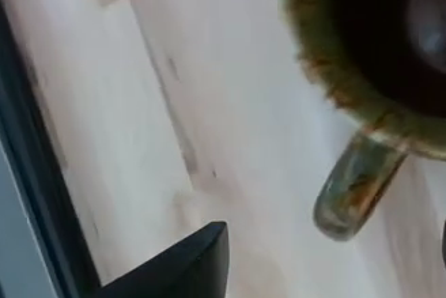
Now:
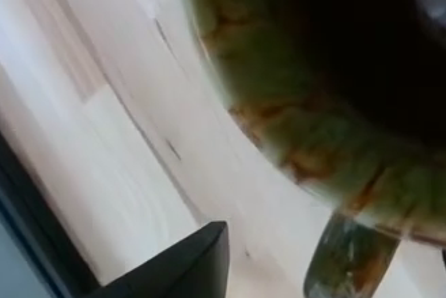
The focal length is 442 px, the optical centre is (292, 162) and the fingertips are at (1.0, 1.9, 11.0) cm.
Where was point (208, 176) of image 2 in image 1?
[198, 98]
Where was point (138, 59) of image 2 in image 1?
out of view
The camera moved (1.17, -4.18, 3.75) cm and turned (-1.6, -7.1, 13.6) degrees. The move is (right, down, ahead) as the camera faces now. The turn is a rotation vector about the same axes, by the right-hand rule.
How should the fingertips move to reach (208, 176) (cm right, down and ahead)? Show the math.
Same point in image 1: (198, 98)
Lens distortion: small
With the camera's turn undone = (198, 98) rotated by (1.6, 7.1, -13.6) degrees = (240, 104)
Shift in y = 104 - 176 = -72 px
Pixels from centre = 104 - 162 = -58 px
Depth = (focal length · move down - pixels from centre · move ahead) / shift = (442 · (-4.18) - (-58) · 3.75) / (-72) = (-1847.56 - (-217.5)) / (-72) = -1630.06 / (-72) = 22.6 cm
Right of the camera = (x - centre x) · depth / focal length = (208 - 292) · 22.6 / 442 = -4.3 cm
Down from the camera = (y - centre y) · depth / focal length = (176 - 162) · 22.6 / 442 = 0.7 cm
Offset = (right, down, depth) - fingertips = (-4.3, 0.7, 22.6) - (1.0, 1.9, 11.0) = (-5.3, -1.2, 11.6) cm
Is that point where the fingertips would close? no
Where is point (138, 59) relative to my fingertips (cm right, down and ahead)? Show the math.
Same point in image 1: out of view, so can't triangulate
Estimated depth ≈ 22.3 cm
Right of the camera = (x - centre x) · depth / focal length = (138 - 292) · 22.3 / 442 = -7.8 cm
Down from the camera = (y - centre y) · depth / focal length = (59 - 162) · 22.3 / 442 = -5.2 cm
Offset = (right, down, depth) - fingertips = (-7.8, -5.2, 22.3) - (1.0, 1.9, 11.0) = (-8.8, -7.1, 11.3) cm
Is that point where the fingertips would close? no
